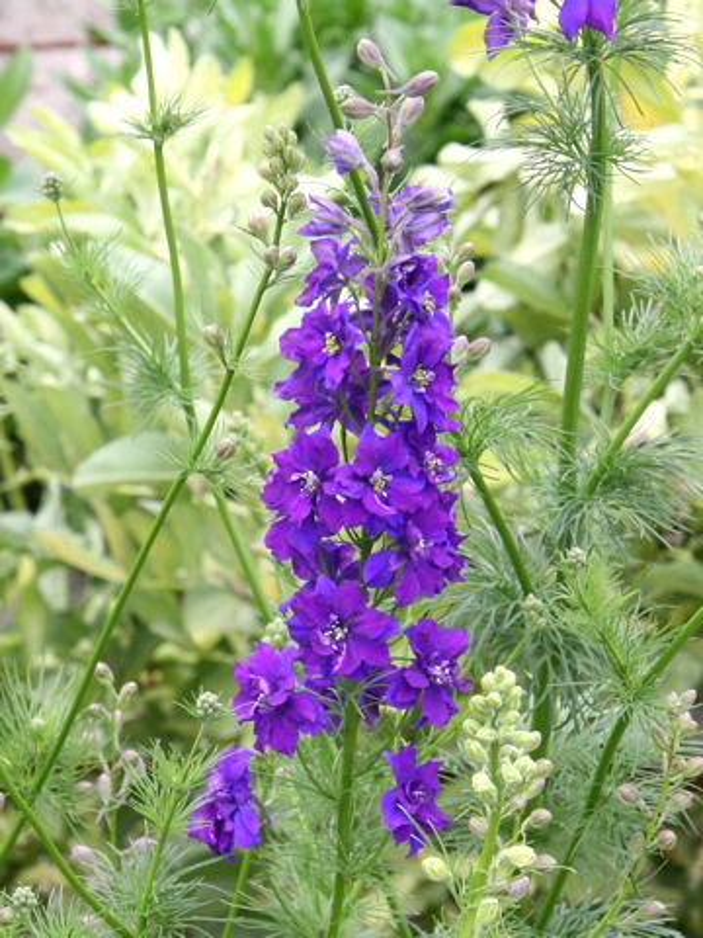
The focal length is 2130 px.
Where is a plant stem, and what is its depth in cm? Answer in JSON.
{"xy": [584, 256], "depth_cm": 70.8}
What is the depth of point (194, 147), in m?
1.179
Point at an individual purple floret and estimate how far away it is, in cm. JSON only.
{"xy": [430, 673], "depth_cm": 64.3}
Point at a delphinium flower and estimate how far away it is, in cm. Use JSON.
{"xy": [364, 473], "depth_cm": 61.5}
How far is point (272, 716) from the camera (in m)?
0.644
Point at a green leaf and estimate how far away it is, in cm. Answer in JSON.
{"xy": [129, 464], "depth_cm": 102.8}
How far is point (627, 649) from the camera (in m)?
0.676
